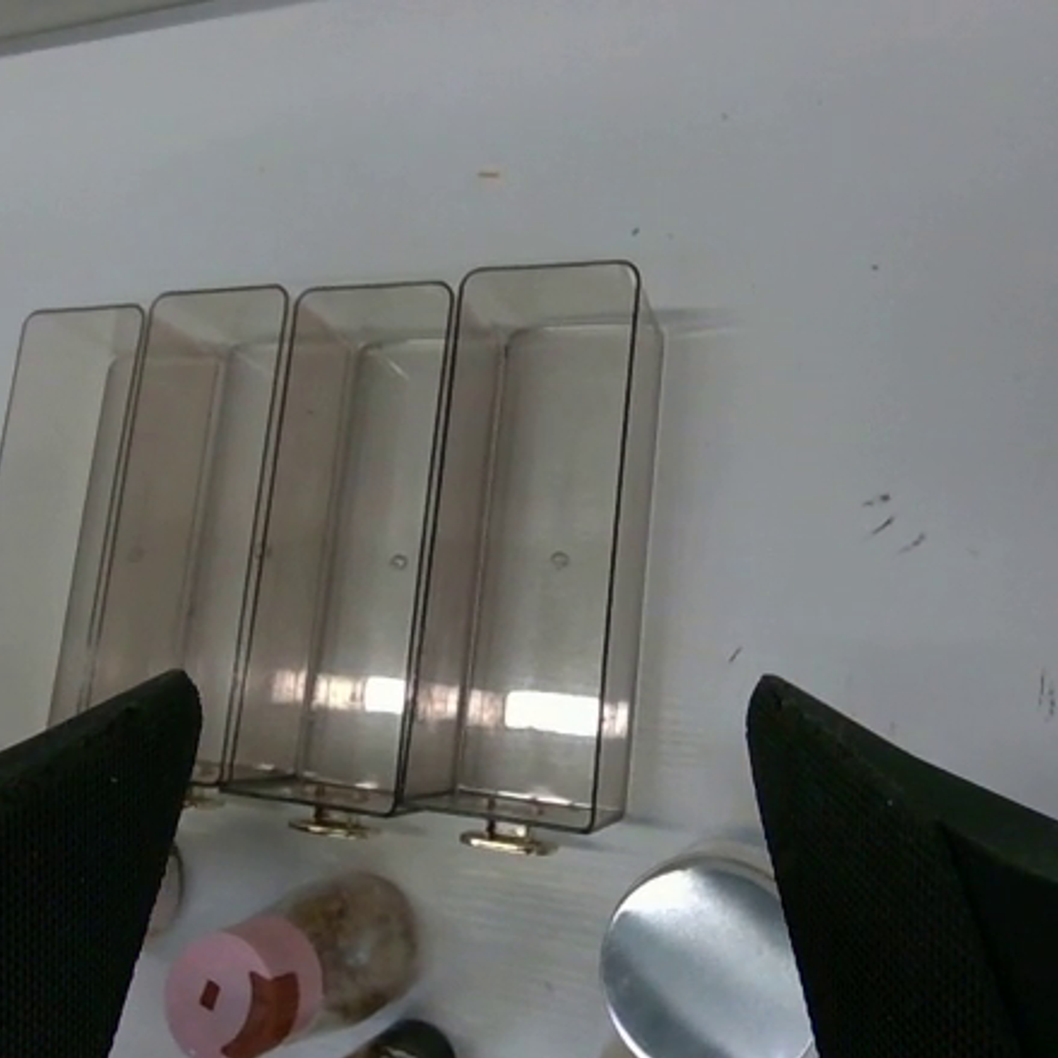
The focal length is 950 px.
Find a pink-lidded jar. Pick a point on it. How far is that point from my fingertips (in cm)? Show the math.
Where the fingertips would meet: pixel (469, 691), depth ≈ 14.9 cm
Pink-lidded jar: pixel (323, 960), depth ≈ 36.1 cm
Forward = object depth − fingertip depth = 36.1 − 14.9 = 21.2 cm
Right of the fingertips ≈ -6.5 cm
Down from the fingertips ≈ 13.1 cm
Straight-line distance = √(forward² + right² + down²) = √(21.2² + (-6.5)² + 13.1²) = 25.8 cm
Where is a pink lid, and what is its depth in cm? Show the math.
Pixel: (241, 987)
Opposite edges: (214, 934), (271, 1048)
Apparent span = √((271 − 214)² + (1048 − 934)²) = 127 px
Physical span ≈ 4.4 cm
Depth = focal length × physical span ÷ apparent span = 950 × 4.4 ÷ 127 = 32.9 cm
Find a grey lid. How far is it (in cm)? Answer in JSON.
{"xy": [703, 984], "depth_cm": 24.0}
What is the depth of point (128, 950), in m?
0.122
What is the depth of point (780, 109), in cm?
43.2
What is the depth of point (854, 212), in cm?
41.3
